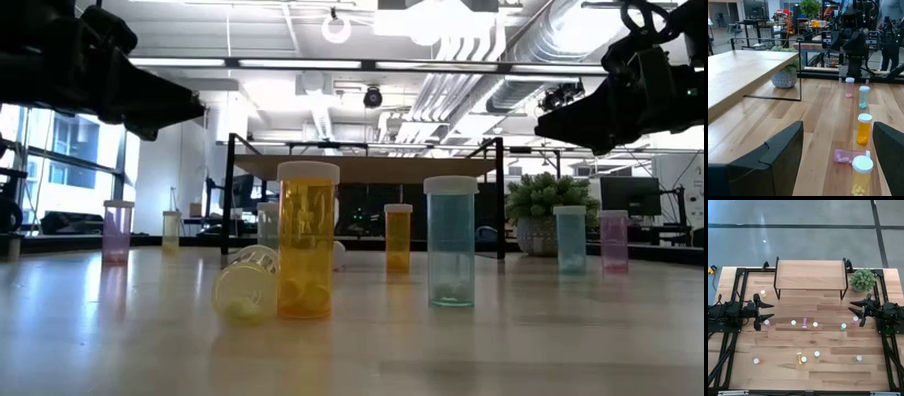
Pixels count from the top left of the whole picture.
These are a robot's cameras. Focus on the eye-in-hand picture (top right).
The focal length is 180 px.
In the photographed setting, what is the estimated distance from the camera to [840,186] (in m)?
0.268

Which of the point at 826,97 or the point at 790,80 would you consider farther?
the point at 790,80

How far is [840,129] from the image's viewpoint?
40.4cm

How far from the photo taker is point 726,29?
4823 millimetres

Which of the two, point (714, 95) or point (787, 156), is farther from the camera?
point (714, 95)

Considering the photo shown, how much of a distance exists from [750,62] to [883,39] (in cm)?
38.2

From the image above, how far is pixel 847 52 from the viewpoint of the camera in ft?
2.124

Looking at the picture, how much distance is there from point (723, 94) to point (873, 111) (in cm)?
38.0

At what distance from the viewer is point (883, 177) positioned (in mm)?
276

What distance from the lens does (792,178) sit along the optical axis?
0.083 m

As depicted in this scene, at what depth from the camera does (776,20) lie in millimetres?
4566

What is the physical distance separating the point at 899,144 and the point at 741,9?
546.7 centimetres

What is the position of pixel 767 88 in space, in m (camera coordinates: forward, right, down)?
(0.656, -0.136, -0.034)

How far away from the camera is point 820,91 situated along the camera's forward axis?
24.32 inches

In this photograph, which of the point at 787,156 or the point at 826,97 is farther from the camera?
the point at 826,97

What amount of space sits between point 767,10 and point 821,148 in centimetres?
483.9

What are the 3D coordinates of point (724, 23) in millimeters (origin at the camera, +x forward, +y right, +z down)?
(4807, -2099, -1922)
